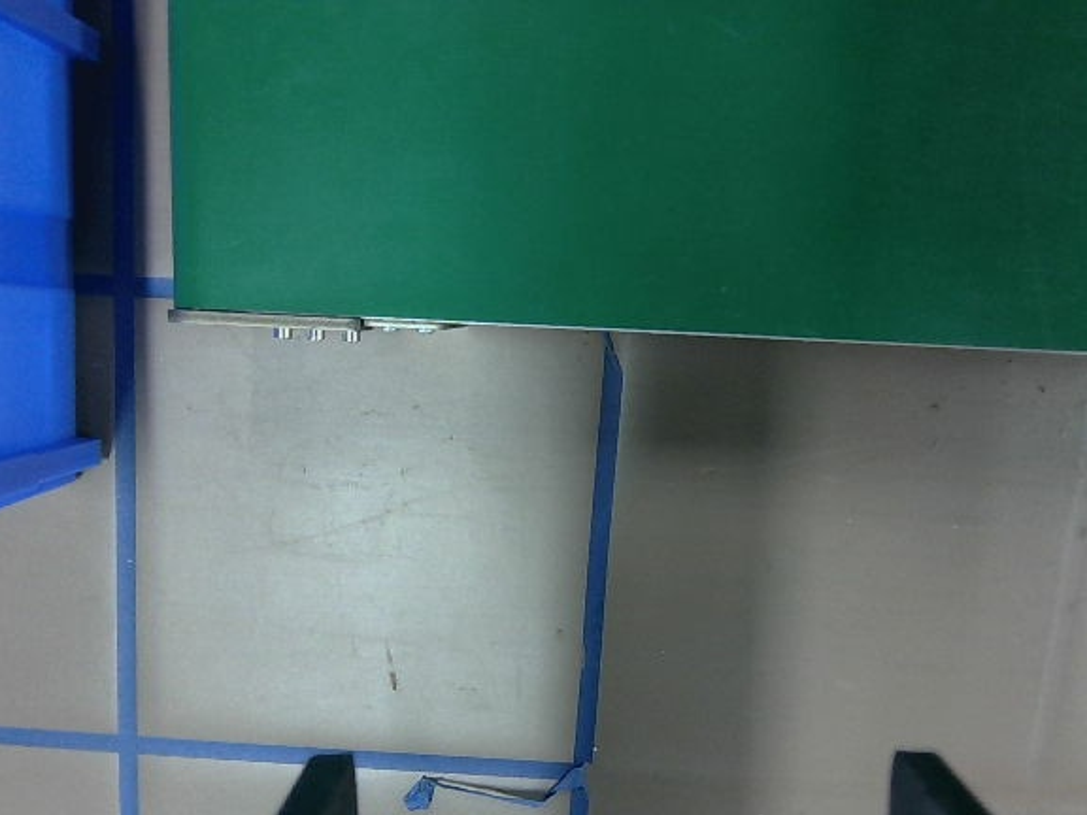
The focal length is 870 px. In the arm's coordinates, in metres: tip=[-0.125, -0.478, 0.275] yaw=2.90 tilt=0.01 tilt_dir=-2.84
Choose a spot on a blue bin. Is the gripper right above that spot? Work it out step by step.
Blue bin: at (19, 448)
Spot straight below the gripper: (588, 509)
Offset right in the picture ≈ -0.250 m
Offset up in the picture ≈ 0.042 m
Picture right, in the arm's axes = (cos(yaw), sin(yaw)) = (cos(2.90), sin(2.90)) = (-0.971, 0.239)
Picture up, in the arm's axes = (-sin(yaw), cos(yaw)) = (-0.239, -0.971)
Move = offset right * picture right + offset up * picture up = -0.250 * (-0.971, 0.239) + 0.042 * (-0.239, -0.971) = (0.233, -0.101) m
Goal = tip + move = (-0.125, -0.478) + (0.233, -0.101) = (0.108, -0.579) m
Distance to move = sqrt(0.233^2 + (-0.101)^2) = 0.254 m
Lined up (within 0.02 m)? 0.254 >= 0.02, so no
